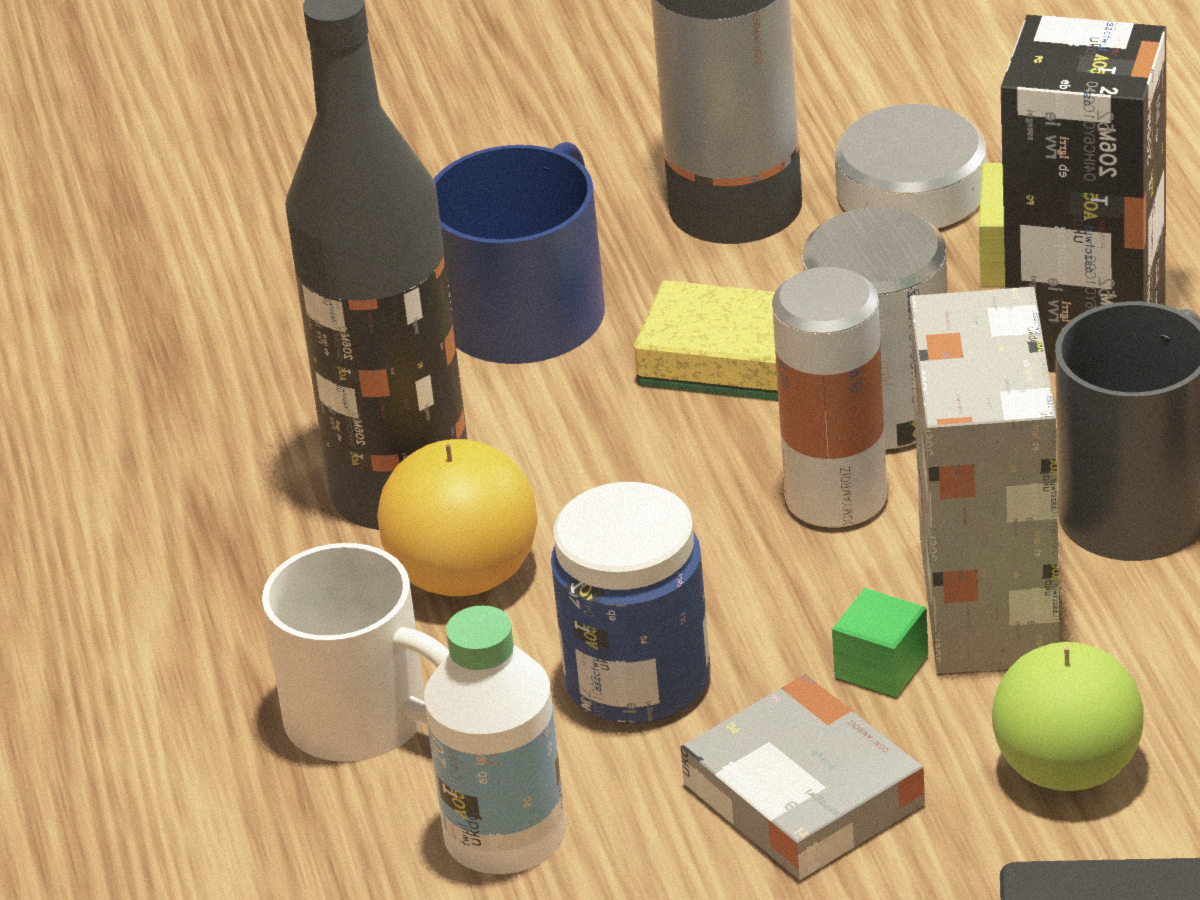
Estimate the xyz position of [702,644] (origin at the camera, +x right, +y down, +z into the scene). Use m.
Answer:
(0.050, 0.095, 2.087)

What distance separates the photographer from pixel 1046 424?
2.008 m

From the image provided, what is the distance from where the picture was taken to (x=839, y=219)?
222.2cm

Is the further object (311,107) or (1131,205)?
(311,107)

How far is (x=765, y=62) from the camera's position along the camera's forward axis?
233.1cm

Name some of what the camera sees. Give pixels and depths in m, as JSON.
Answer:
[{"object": "box", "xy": [985, 477], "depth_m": 2.027}, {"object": "bottle", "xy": [368, 275], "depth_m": 2.123}]

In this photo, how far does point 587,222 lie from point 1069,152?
272mm

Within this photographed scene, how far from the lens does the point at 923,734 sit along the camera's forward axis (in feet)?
6.803

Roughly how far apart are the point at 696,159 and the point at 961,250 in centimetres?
15.6

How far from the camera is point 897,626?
208.5cm

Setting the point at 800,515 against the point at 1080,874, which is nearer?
the point at 1080,874

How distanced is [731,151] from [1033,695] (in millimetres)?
473

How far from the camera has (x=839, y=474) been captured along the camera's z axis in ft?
7.125

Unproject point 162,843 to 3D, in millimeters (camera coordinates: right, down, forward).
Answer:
(-210, 189, 2056)

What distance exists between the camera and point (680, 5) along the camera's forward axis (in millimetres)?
2308

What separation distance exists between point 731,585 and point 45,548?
1.192 feet

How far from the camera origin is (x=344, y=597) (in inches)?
83.26

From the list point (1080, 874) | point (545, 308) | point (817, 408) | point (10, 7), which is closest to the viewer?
point (1080, 874)
